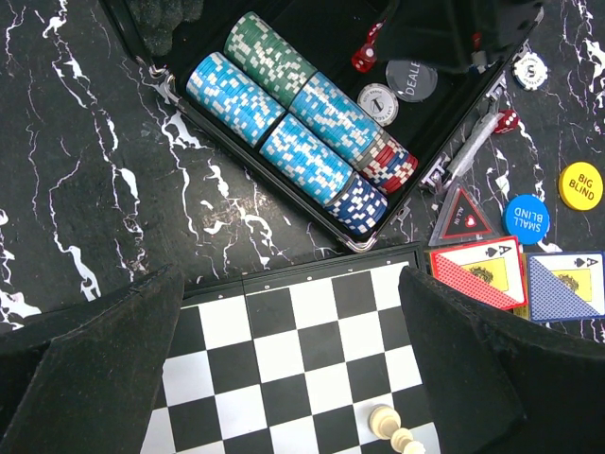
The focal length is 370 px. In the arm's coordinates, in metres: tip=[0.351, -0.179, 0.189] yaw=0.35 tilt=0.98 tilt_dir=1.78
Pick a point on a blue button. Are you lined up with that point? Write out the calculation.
Blue button: pixel (526, 219)
Where the gripper would land if lowered vertically: (251, 268)
Error right in the image ≈ 0.269 m
Error up in the image ≈ 0.048 m
Image right, in the arm's axes = (cos(yaw), sin(yaw)) = (cos(0.35), sin(0.35)) = (0.939, 0.343)
Image up, in the arm's axes = (-sin(yaw), cos(yaw)) = (-0.343, 0.939)
Move = error right × image right + error up × image up = 0.269 × (0.939, 0.343) + 0.048 × (-0.343, 0.939) = (0.236, 0.137) m
New position = tip + move = (0.351, -0.179) + (0.236, 0.137) = (0.587, -0.042) m
Length of the move = √(0.236² + 0.137²) = 0.273 m
Lined up (within 0.02 m)? 0.273 ≥ 0.02, so no
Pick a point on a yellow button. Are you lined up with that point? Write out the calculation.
Yellow button: pixel (580, 182)
Where the gripper would land if lowered vertically: (251, 268)
Error right in the image ≈ 0.336 m
Error up in the image ≈ 0.089 m
Image right, in the arm's axes = (cos(yaw), sin(yaw)) = (cos(0.35), sin(0.35)) = (0.939, 0.343)
Image up, in the arm's axes = (-sin(yaw), cos(yaw)) = (-0.343, 0.939)
Move = error right × image right + error up × image up = 0.336 × (0.939, 0.343) + 0.089 × (-0.343, 0.939) = (0.285, 0.199) m
New position = tip + move = (0.351, -0.179) + (0.285, 0.199) = (0.636, 0.020) m
Length of the move = √(0.285² + 0.199²) = 0.348 m
Lined up (within 0.02 m)? 0.348 ≥ 0.02, so no
